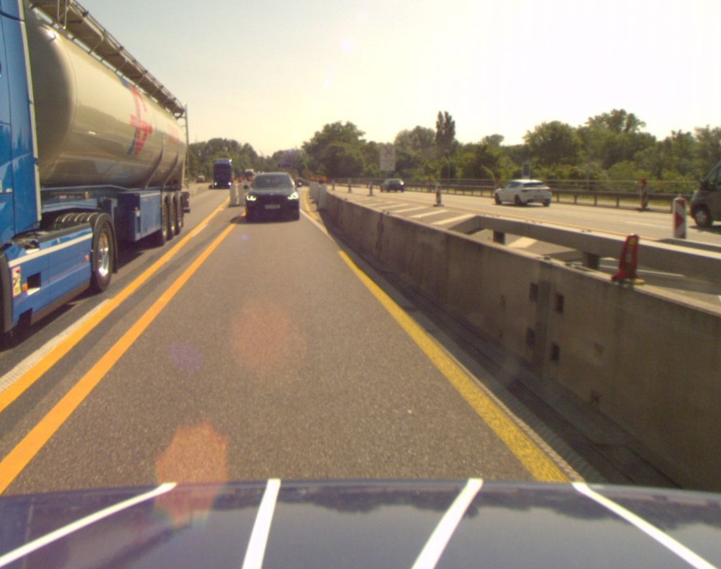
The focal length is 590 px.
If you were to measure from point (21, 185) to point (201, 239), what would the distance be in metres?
10.6

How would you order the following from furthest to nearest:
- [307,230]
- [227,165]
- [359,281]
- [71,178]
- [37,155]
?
[227,165], [307,230], [359,281], [71,178], [37,155]

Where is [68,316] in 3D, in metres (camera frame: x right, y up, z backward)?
(-3.63, -0.42, -7.10)

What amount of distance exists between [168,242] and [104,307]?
6.11 m

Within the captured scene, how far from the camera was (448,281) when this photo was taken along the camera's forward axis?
6716mm

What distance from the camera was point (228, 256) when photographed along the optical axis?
1210cm

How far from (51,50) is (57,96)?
0.58m

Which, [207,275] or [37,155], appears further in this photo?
[207,275]

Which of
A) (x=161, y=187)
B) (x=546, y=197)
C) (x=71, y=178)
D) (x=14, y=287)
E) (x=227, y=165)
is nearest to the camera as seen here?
(x=14, y=287)

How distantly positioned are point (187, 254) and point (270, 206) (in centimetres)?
727

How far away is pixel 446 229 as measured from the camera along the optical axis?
70.5ft

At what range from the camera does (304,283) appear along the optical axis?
9170 millimetres

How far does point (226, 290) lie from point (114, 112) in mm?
3217

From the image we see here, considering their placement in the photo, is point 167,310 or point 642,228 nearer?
point 167,310

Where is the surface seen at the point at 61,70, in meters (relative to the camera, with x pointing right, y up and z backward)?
(-3.44, 2.42, -6.15)

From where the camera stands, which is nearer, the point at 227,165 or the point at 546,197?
the point at 546,197

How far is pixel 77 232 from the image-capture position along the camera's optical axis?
7.38m

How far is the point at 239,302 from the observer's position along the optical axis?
25.9 ft

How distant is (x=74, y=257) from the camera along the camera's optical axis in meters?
6.58

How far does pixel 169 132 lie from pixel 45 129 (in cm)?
777

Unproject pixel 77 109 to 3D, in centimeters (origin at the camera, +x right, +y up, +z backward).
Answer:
(-340, 206, -652)

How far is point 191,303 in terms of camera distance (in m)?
7.82

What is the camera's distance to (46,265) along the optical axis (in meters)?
5.70
